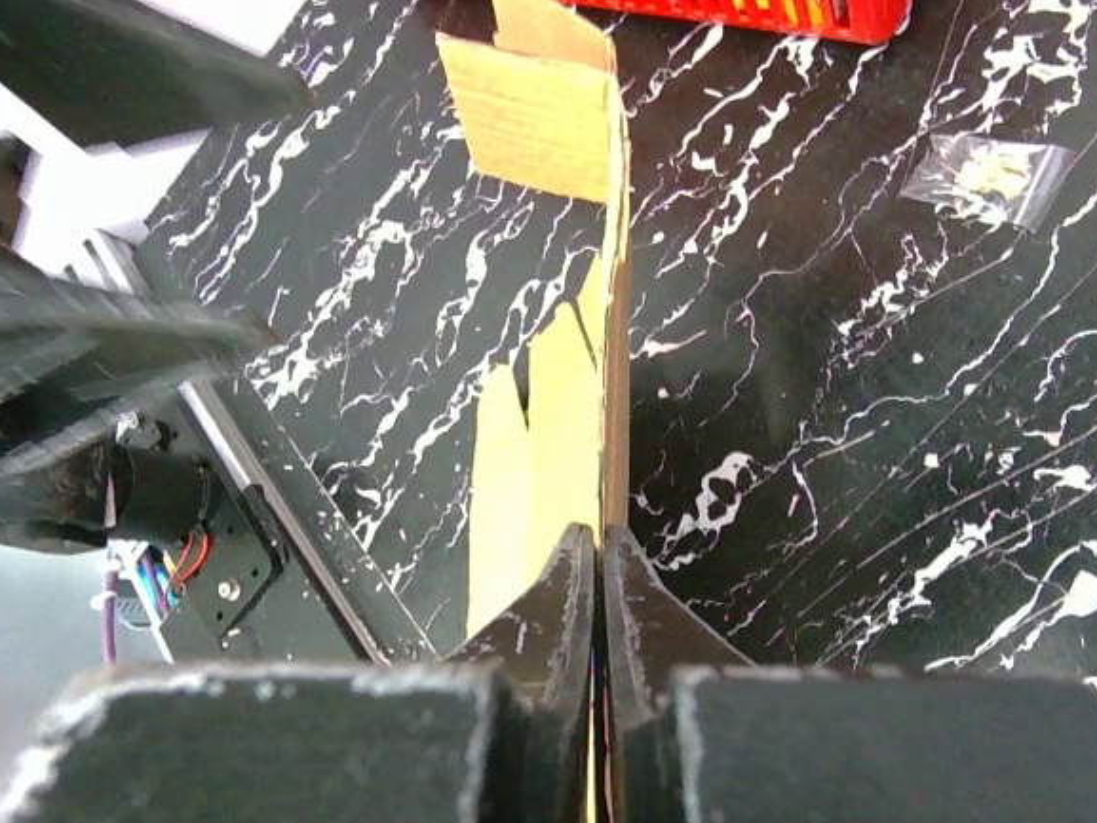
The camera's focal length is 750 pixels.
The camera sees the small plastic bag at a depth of thirty-four centimetres.
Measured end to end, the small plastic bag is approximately six centimetres.
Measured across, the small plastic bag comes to four centimetres.
